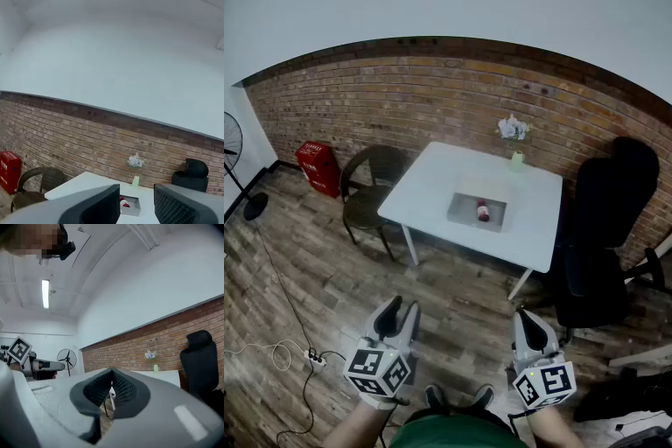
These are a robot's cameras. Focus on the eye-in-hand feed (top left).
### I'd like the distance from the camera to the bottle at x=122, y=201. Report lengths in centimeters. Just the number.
50.8

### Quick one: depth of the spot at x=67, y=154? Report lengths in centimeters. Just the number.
116.6

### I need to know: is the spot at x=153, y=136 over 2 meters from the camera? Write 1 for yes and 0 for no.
0

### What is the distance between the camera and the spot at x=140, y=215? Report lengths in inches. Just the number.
16.6

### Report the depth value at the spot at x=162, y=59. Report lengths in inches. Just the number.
44.5

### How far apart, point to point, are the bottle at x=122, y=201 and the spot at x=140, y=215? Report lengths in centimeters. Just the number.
13.5

